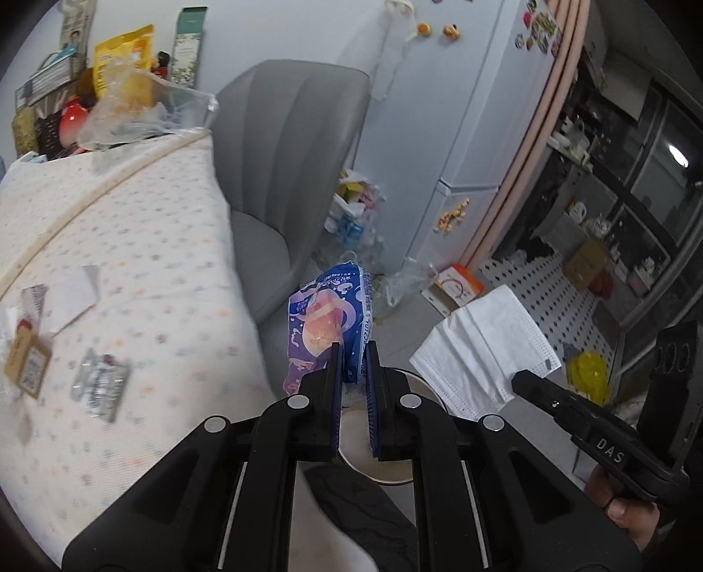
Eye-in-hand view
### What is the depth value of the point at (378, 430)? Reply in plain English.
The depth is 73 mm.

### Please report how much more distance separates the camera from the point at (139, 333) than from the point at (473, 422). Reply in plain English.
Close to 79 mm.

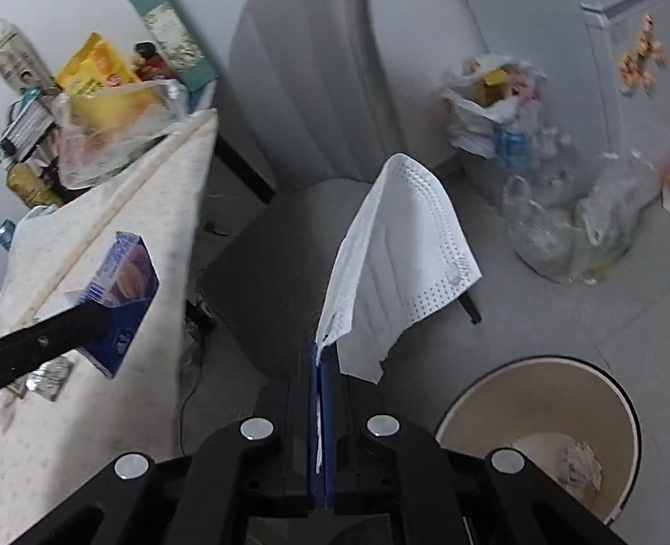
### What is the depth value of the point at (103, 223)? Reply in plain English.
The depth is 507 mm.

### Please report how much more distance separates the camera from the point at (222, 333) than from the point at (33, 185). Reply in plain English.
Close to 580 mm.

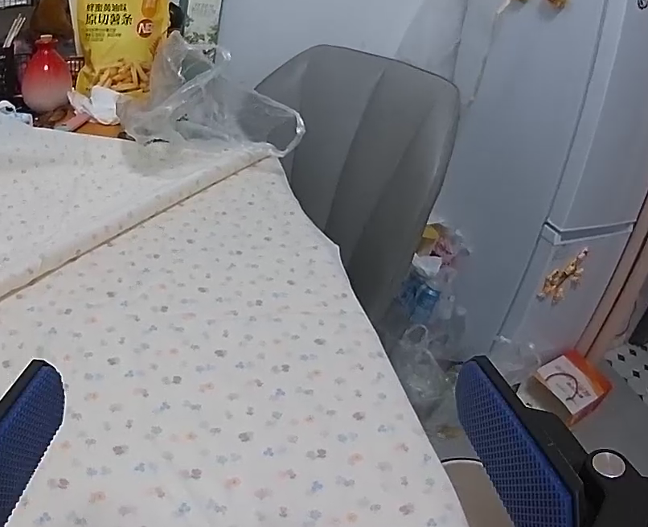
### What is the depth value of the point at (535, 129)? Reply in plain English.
The depth is 1139 mm.

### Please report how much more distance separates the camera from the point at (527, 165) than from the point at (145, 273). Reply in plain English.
Close to 714 mm.

